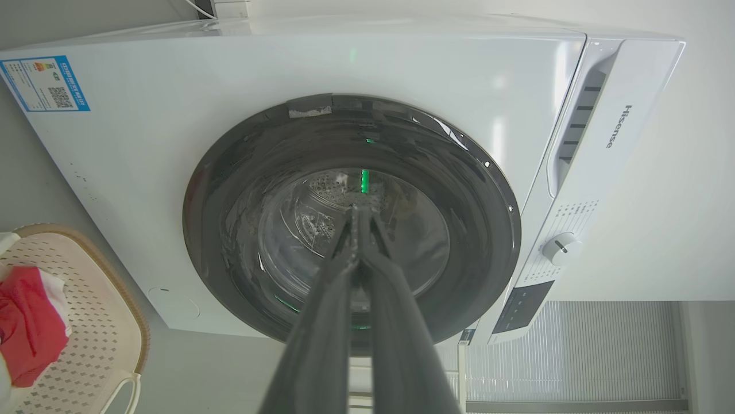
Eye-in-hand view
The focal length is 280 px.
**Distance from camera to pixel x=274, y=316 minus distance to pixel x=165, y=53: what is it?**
It's 7.0 in deeper.

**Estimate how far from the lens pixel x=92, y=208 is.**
That's 17.8 in.

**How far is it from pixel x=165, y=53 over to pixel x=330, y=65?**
~7.5 in

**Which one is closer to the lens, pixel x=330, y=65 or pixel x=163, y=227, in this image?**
The closer one is pixel x=330, y=65.

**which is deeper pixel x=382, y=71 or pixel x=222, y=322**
Pixel x=222, y=322 sits farther back.

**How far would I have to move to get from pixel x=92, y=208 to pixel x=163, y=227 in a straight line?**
5.0 in

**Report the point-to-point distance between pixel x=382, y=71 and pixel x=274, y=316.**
Close to 16.8 in.

